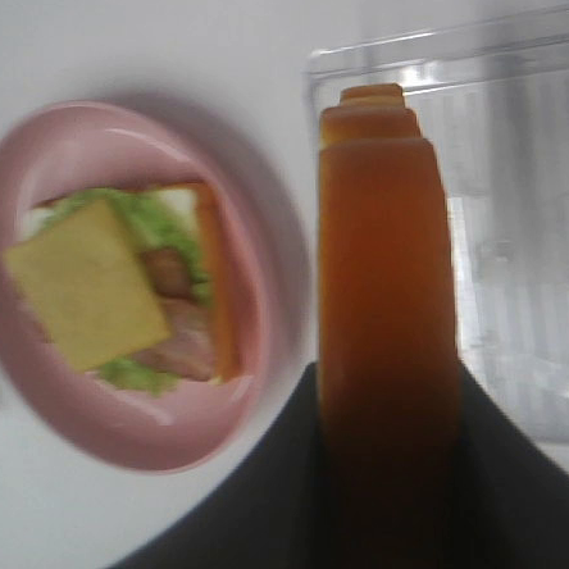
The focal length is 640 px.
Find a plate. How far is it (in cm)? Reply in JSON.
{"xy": [71, 146], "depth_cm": 36.9}
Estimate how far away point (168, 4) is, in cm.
34.2
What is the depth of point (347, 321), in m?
0.083
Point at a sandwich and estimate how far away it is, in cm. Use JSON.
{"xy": [122, 277], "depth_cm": 33.9}
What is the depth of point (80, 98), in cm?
37.5
